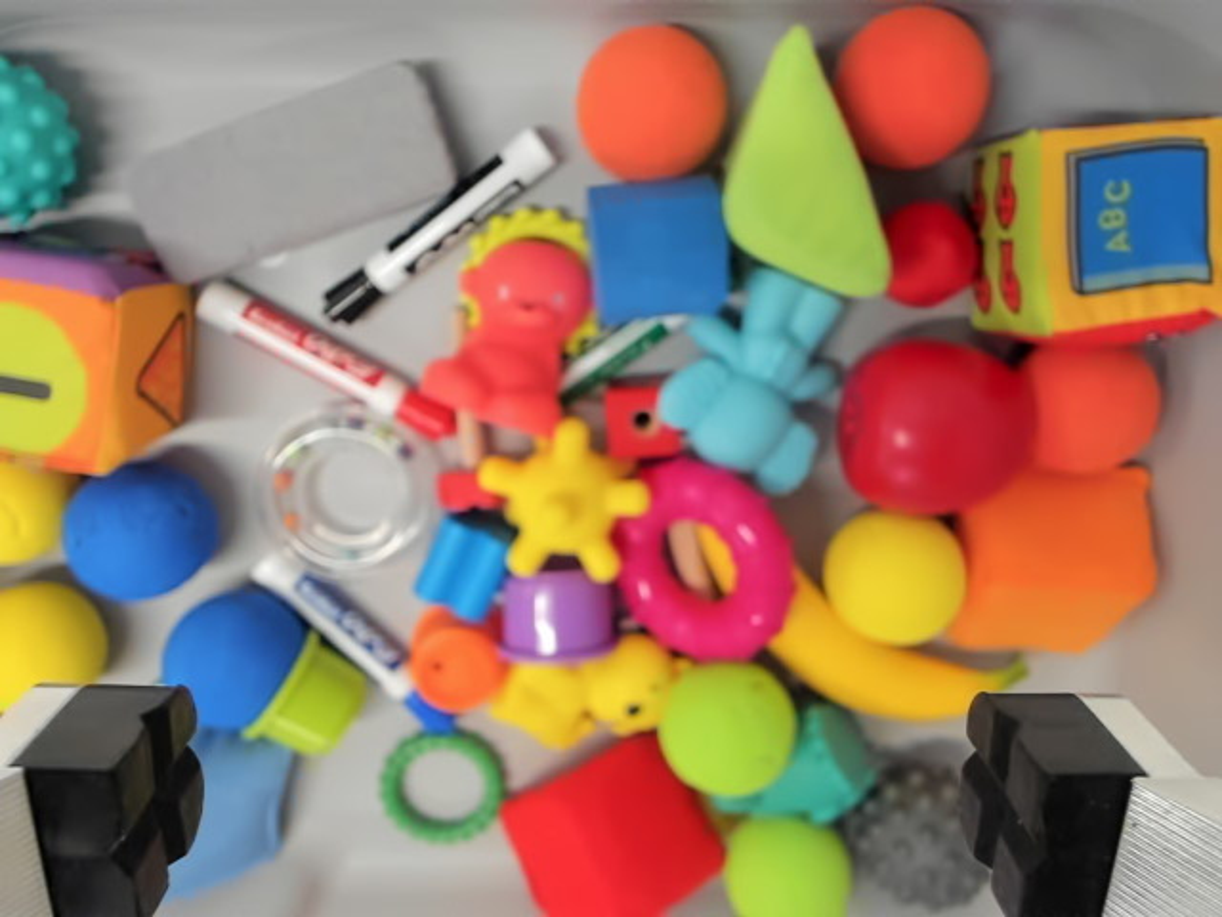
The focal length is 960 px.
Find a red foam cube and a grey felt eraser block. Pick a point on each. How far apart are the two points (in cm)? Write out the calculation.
Red foam cube: pixel (638, 434), depth ~ 42.5 cm
Grey felt eraser block: pixel (350, 153), depth ~ 39.4 cm
Offset in the image plane ~ 16.3 cm
Depth offset = 42.5 - 39.4 = 3.1 cm
Straight-line distance = sqrt(offset in the image plane**2 + depth offset**2) = sqrt(16.3**2 + 3.1**2) = 16.6 cm
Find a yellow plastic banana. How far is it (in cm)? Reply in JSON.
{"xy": [875, 679], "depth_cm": 45.4}
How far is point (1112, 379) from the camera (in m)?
0.41
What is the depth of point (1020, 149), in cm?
37.2
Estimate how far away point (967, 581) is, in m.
0.44
